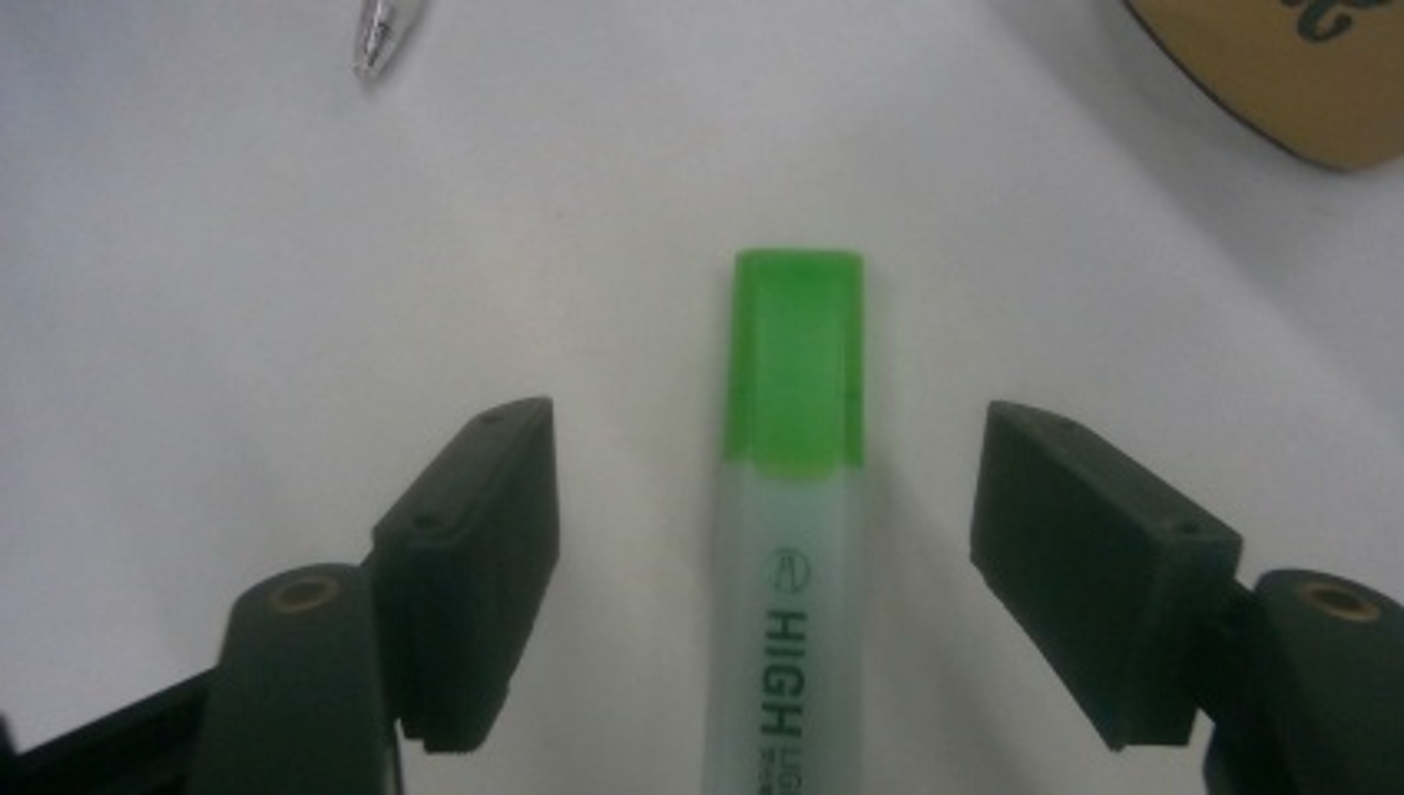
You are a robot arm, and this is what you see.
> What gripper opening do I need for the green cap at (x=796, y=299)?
0.022 m
